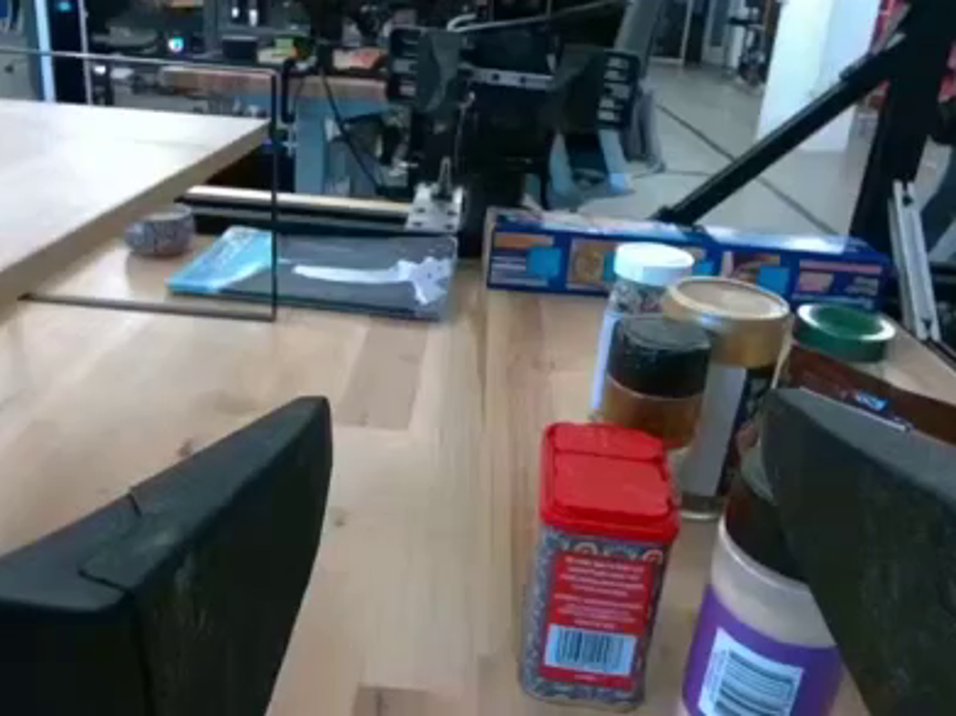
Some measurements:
In this gripper-camera shot, is the jar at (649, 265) positioned more than 560 mm from the fingertips, measured point to point?
Options: No | Yes
No
Straight-line distance from the fingertips of the gripper to the black lid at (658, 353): at most 400 mm?
Options: No | Yes
Yes
